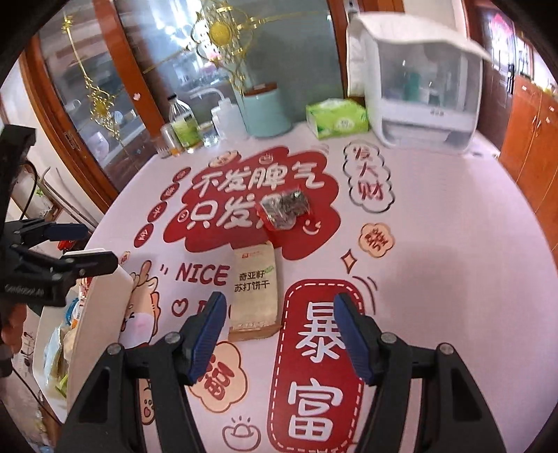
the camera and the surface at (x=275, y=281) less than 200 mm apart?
No.
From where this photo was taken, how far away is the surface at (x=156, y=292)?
294 mm.
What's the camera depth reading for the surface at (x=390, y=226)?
About 276 mm from the camera.
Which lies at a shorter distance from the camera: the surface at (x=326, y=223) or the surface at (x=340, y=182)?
The surface at (x=326, y=223) is closer.
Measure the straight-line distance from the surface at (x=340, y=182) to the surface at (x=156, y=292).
Best guess: 359 mm.
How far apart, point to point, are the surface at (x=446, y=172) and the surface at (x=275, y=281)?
Close to 388 mm.
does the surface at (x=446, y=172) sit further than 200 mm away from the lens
Yes.
